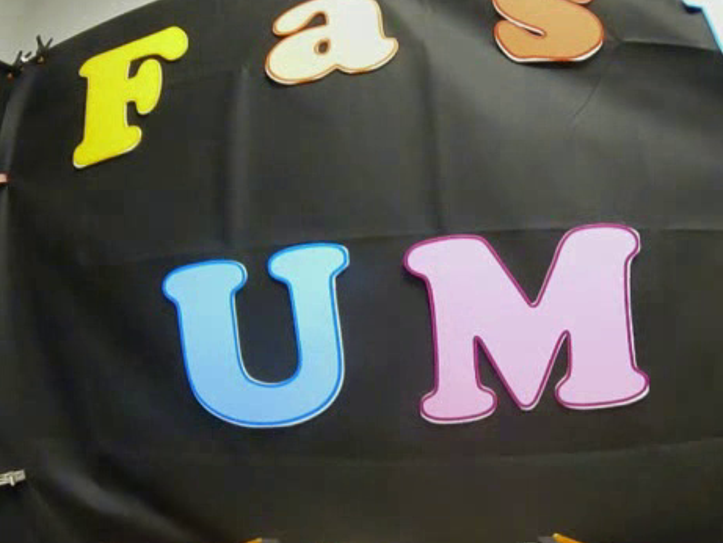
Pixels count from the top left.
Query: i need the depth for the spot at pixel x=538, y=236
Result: approx. 735mm
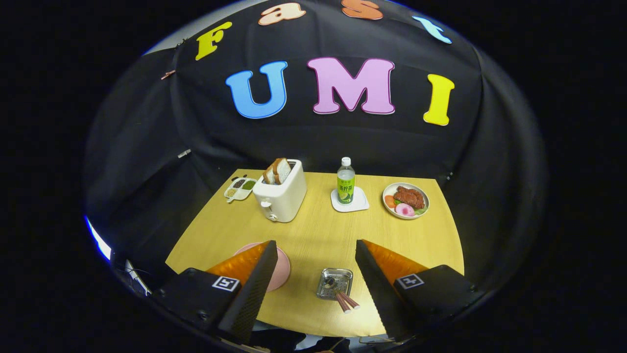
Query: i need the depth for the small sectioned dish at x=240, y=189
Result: approx. 771mm
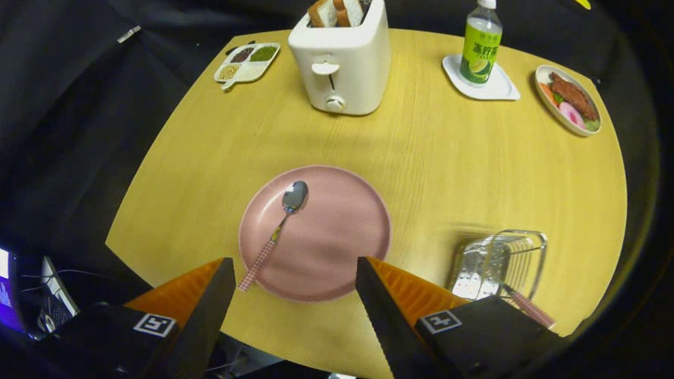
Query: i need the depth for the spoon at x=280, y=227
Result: approx. 337mm
